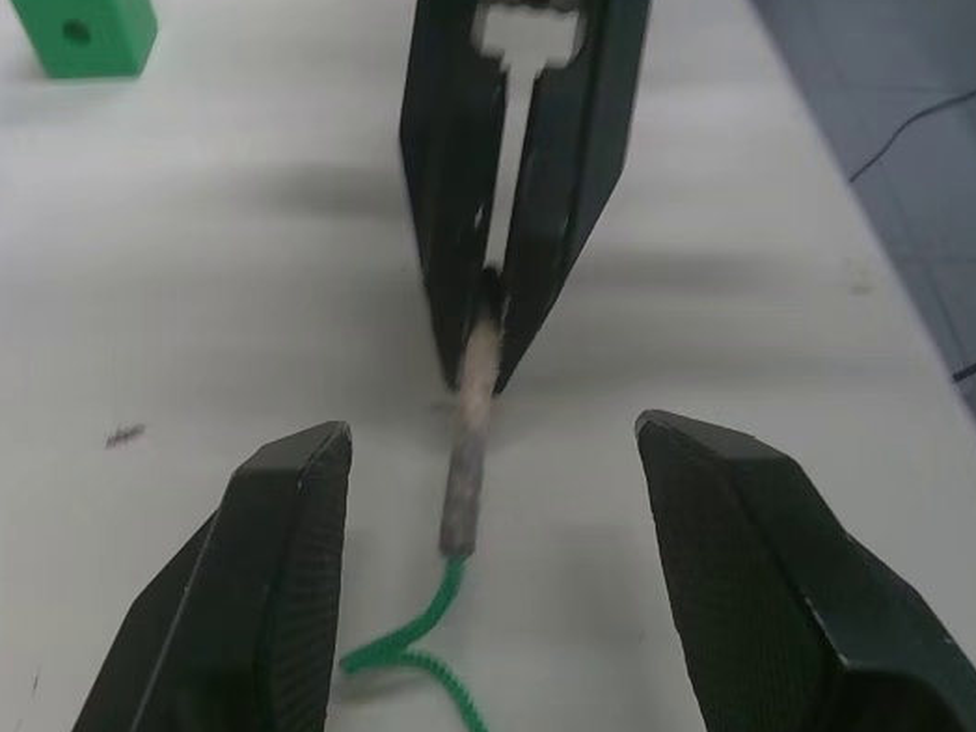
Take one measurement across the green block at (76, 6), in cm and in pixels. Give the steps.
Real span ≈ 3.7 cm
Opposite edges: (18, 9), (150, 4)
Apparent span = sqrt((150 - 18)^2 + (9 - 4)^2) = 132 px
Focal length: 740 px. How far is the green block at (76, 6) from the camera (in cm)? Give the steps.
Depth = focal length * real span / apparent span = 740 * 3.7 / 132 = 20.7 cm
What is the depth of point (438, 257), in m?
0.11
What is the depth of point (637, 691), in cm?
10.7
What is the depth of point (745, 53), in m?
0.22
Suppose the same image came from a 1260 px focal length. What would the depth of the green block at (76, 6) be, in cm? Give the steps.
Depth = focal length * real span / apparent span = 1260 * 3.7 / 132 = 35.3 cm
